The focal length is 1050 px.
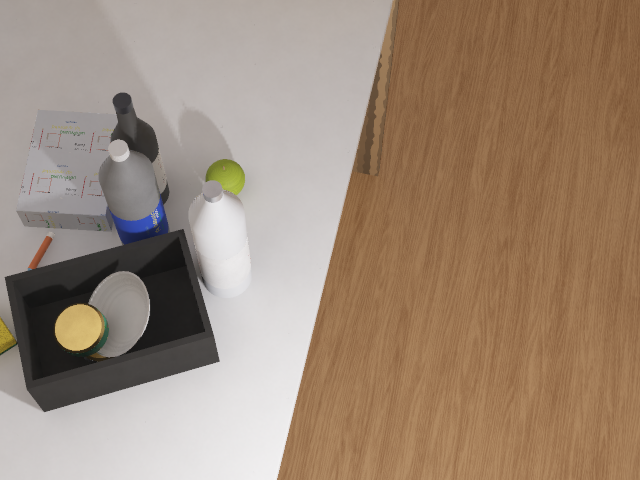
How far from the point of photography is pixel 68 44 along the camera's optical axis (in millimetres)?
2068

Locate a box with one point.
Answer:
(66, 172)

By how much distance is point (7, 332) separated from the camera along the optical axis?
5.803ft

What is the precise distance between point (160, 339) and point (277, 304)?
0.686ft

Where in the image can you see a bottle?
[132,194]

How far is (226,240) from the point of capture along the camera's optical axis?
1.635 meters

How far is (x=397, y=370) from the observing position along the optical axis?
257.0 cm

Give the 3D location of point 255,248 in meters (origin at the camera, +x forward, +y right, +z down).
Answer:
(1.874, -0.115, 0.015)

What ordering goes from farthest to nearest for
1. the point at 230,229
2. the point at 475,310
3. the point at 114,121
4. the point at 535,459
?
the point at 475,310 > the point at 535,459 > the point at 114,121 > the point at 230,229

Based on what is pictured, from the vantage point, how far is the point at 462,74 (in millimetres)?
2960

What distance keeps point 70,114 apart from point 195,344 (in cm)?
53.2

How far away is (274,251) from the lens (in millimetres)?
1871

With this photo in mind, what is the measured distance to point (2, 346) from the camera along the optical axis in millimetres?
1760

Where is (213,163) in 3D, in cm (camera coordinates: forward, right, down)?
(188.8, -19.1, -13.7)

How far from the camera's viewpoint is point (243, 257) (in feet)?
5.672

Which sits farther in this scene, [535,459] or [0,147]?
[535,459]

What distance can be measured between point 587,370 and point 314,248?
1011mm

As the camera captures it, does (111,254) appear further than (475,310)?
No

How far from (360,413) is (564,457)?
49.0 cm
